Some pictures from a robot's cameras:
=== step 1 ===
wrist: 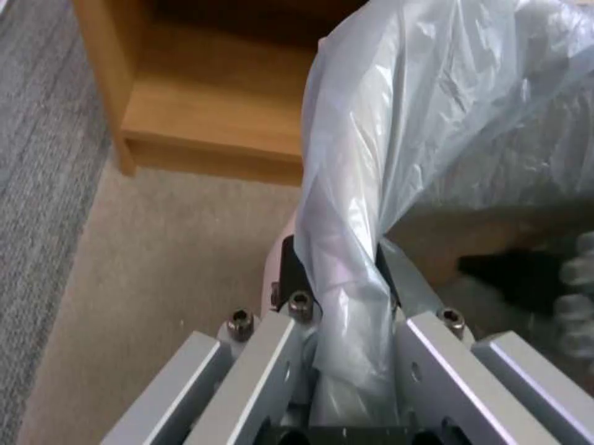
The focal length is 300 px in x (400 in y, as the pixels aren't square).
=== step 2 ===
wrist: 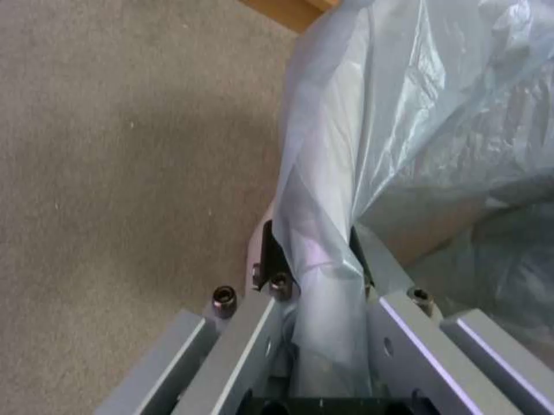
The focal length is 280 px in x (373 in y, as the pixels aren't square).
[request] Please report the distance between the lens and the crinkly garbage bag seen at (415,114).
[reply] 12.5 centimeters.
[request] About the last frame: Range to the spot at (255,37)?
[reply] 37.8 centimeters.
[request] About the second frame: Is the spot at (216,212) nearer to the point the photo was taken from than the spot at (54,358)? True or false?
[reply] False.
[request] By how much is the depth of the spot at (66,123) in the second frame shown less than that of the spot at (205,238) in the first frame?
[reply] 13.7 centimeters.
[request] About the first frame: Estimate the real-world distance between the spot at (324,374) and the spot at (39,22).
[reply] 68.9 centimeters.
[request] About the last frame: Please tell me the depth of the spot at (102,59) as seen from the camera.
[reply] 30.3 centimeters.
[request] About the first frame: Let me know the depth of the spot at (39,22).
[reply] 51.9 centimeters.
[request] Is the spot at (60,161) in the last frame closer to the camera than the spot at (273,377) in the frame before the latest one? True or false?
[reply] False.
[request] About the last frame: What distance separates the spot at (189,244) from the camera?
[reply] 29.9 centimeters.
